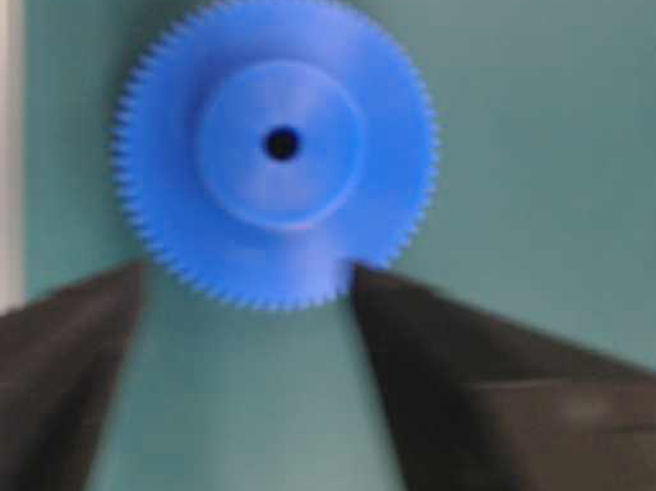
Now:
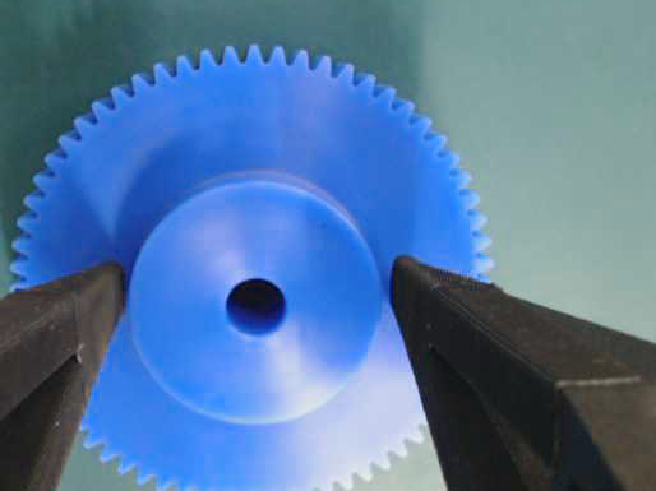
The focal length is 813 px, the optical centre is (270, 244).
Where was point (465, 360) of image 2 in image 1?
on the gripper
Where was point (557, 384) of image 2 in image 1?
on the gripper
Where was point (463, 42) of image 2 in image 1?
[408, 27]
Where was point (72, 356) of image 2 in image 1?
on the gripper
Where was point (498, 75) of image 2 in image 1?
[432, 46]
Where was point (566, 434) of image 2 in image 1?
on the gripper
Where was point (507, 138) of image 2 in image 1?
[441, 83]
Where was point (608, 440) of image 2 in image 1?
on the gripper
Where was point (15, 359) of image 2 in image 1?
on the gripper
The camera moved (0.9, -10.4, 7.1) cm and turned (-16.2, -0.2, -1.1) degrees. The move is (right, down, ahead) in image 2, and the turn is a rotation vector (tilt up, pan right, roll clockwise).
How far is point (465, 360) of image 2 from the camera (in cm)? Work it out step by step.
Same point in image 1: it moves with the camera, so can't triangulate
Depth by eye ≈ 12.4 cm
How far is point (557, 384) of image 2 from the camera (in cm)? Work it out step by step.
Same point in image 1: it moves with the camera, so can't triangulate
Depth by eye ≈ 9.5 cm
